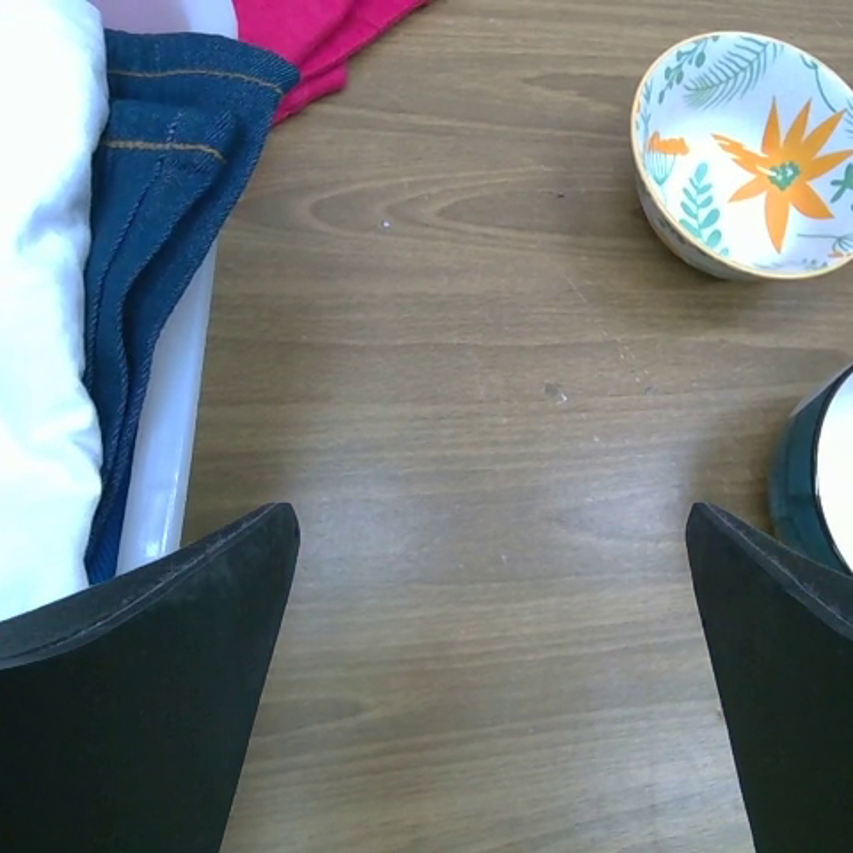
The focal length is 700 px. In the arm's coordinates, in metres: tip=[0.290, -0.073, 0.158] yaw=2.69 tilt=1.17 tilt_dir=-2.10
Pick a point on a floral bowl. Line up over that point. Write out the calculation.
Floral bowl: pixel (763, 159)
Going straight down, the gripper lands at: (441, 580)
Offset right in the picture: about 0.151 m
Offset up in the picture: about 0.204 m
Picture right, in the arm's axes = (cos(yaw), sin(yaw)) = (cos(2.69), sin(2.69)) = (-0.900, 0.436)
Picture up, in the arm's axes = (-sin(yaw), cos(yaw)) = (-0.436, -0.900)
Move = offset right * picture right + offset up * picture up = 0.151 * (-0.900, 0.436) + 0.204 * (-0.436, -0.900) = (-0.225, -0.118) m
Target = tip + move = (0.290, -0.073) + (-0.225, -0.118) = (0.065, -0.191) m
Distance to move = sqrt((-0.225)^2 + (-0.118)^2) = 0.254 m
Already lined up (within 0.02 m)? 0.254 >= 0.02, so no
